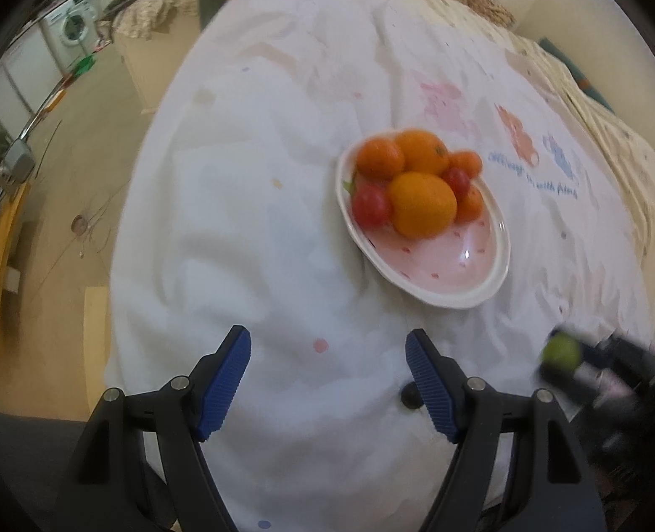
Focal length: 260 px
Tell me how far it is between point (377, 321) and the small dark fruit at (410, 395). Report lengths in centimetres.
The distance is about 6.6 centimetres.
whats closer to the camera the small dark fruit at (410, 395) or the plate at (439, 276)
Looks like the small dark fruit.
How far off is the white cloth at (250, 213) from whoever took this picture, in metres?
Close to 0.183 metres.
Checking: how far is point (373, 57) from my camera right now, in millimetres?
Approximately 305 millimetres.
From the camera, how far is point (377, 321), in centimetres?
It's 19.9 centimetres away.
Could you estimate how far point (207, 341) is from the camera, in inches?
It's about 6.0 inches away.
